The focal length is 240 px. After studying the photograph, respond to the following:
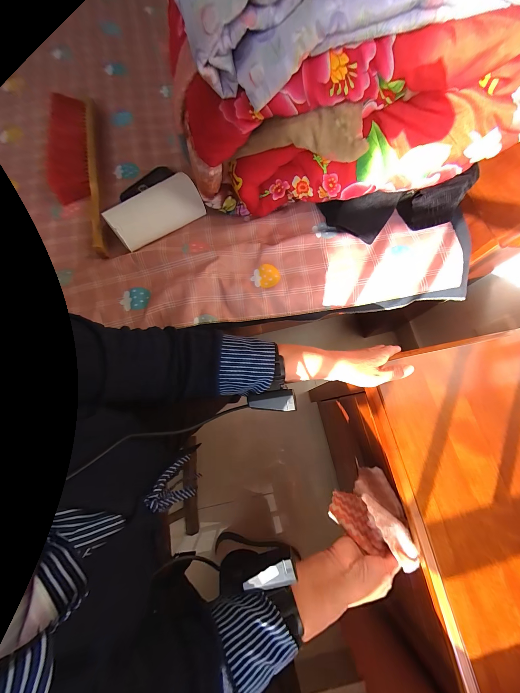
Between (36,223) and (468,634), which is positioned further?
(36,223)

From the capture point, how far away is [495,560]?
323 mm

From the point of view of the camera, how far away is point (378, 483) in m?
0.414

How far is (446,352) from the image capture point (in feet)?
1.309

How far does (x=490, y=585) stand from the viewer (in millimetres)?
314

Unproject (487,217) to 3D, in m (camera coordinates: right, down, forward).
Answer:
(0.382, -0.218, 0.405)

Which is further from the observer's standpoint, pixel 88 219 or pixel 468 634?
pixel 88 219

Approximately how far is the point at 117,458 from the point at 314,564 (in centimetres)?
29.9

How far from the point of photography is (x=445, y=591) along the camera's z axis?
31.2 centimetres

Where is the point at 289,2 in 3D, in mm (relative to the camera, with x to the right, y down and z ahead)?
(28, -330, 231)

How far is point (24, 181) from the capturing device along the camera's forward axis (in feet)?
1.572

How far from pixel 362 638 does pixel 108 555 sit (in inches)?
33.68

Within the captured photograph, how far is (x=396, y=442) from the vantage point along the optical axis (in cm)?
36.2

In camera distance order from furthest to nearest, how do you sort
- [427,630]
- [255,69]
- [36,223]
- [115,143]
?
[115,143]
[36,223]
[427,630]
[255,69]

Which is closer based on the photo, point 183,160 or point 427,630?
point 427,630

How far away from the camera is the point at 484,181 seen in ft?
1.318

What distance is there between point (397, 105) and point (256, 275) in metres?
0.303

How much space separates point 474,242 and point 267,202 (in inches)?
15.75

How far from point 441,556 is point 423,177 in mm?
541

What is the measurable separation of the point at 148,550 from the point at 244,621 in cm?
14.4

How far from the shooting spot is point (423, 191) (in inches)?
15.34

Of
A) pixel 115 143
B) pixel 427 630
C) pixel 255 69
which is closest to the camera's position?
pixel 255 69

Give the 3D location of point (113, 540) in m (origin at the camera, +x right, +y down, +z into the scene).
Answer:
(-0.137, 0.182, 0.226)
